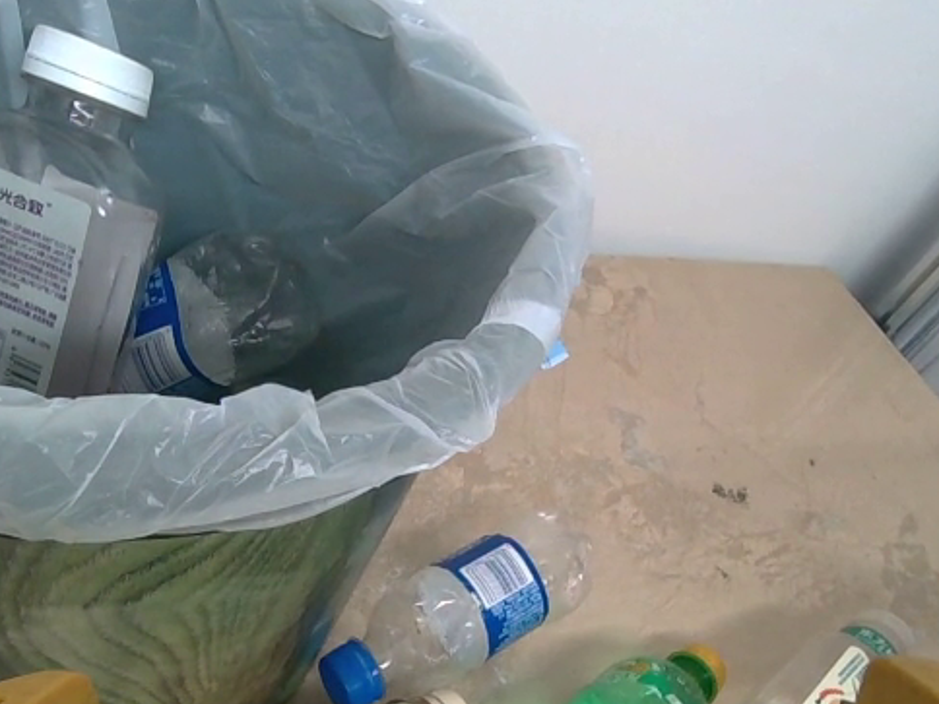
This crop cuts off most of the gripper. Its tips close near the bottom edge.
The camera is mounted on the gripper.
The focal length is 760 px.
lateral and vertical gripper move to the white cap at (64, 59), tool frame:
Left 135 mm / up 71 mm
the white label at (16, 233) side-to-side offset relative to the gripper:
Left 157 mm
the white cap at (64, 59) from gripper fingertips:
257 mm
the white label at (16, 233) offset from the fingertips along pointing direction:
192 mm
